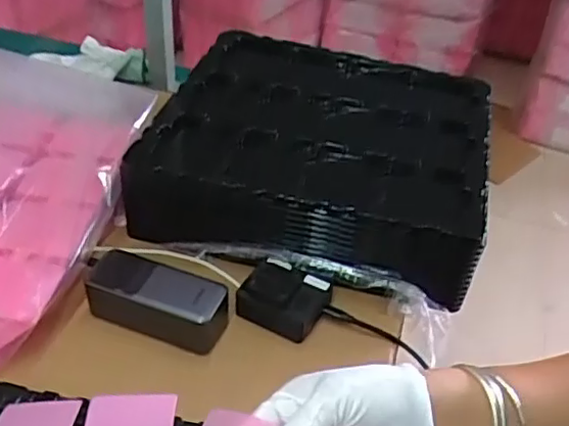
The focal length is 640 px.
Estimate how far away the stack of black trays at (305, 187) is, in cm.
77.3
